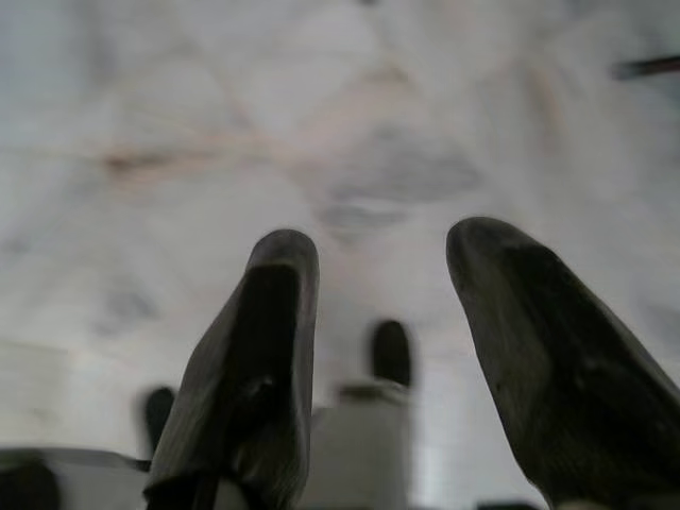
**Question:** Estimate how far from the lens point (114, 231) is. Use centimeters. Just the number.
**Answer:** 73.9

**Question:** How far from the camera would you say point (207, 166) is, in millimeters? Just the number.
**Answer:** 740

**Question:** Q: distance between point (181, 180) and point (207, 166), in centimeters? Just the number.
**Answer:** 5.2

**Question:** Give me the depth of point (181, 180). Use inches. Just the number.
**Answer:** 29.2

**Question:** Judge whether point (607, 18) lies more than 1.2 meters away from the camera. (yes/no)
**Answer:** no

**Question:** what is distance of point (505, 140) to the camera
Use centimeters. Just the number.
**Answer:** 72.7

